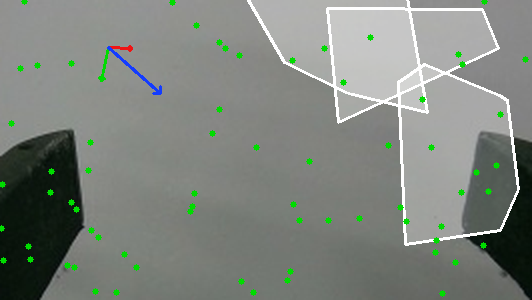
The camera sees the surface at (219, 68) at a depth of one hundred sixty millimetres.
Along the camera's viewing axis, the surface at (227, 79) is one hundred fifty-eight millimetres out.
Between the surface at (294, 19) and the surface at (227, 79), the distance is forty-two millimetres.
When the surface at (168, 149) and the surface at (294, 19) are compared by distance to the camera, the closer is the surface at (168, 149).
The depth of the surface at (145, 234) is one hundred twenty-six millimetres.
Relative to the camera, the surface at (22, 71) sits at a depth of one hundred fifty-six millimetres.
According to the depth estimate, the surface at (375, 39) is one hundred seventy-one millimetres from the camera.
